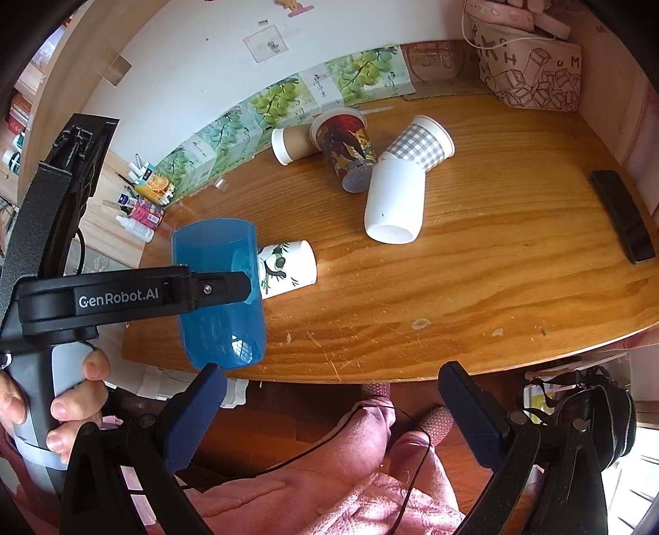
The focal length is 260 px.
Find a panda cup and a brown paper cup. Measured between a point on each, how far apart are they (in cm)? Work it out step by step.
Panda cup: pixel (288, 268), depth ≈ 27.4 cm
Brown paper cup: pixel (293, 142), depth ≈ 36.2 cm
Offset across the image ≈ 21.9 cm
Depth offset = 36.2 - 27.4 = 8.8 cm
Distance = √(offset across the image² + depth offset²) = √(21.9² + 8.8²) = 23.6 cm
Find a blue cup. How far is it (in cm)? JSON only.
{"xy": [223, 333], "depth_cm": 15.1}
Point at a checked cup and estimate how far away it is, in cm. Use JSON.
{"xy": [420, 144], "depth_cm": 25.4}
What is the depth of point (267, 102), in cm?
44.4
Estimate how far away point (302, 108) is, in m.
0.47
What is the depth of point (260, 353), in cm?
16.8
